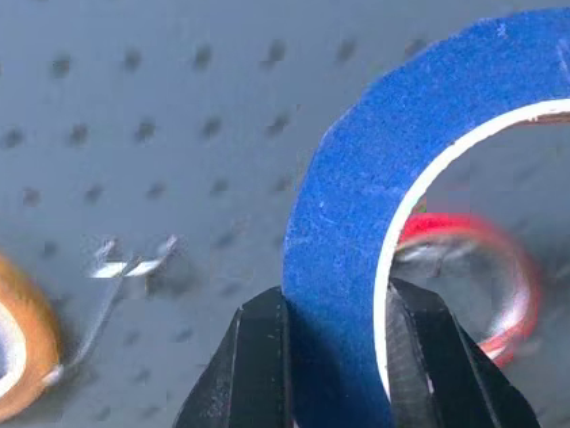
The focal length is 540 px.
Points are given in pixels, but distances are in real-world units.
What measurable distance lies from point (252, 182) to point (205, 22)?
0.185 ft

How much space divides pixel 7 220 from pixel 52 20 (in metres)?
0.076

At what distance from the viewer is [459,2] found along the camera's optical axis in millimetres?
177

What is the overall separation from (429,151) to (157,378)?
0.625 feet

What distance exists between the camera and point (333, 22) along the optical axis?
0.177m

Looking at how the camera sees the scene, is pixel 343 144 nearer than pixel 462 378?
No

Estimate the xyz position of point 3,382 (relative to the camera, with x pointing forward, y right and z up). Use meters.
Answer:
(0.226, -0.122, -0.073)

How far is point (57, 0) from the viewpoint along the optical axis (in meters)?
0.172

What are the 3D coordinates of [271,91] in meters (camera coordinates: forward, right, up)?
(0.186, -0.005, 0.042)

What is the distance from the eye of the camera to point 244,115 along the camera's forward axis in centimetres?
18.9

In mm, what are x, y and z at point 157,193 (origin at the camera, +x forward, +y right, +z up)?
(199, -47, 8)

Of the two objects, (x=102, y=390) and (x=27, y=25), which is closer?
(x=27, y=25)

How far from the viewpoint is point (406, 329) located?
0.266 feet

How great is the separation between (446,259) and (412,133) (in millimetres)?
130

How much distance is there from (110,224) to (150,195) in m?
0.020

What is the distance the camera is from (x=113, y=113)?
0.614ft

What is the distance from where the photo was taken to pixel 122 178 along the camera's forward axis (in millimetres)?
197

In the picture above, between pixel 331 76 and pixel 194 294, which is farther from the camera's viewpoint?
pixel 194 294

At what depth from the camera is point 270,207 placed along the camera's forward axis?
20.4 centimetres

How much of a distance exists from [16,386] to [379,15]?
20.5cm

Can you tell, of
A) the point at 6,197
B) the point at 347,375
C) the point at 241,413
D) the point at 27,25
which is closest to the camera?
the point at 241,413

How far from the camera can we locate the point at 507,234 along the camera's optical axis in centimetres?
20.7

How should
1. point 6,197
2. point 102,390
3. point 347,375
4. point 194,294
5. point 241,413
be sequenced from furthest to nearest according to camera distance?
point 102,390, point 194,294, point 6,197, point 347,375, point 241,413
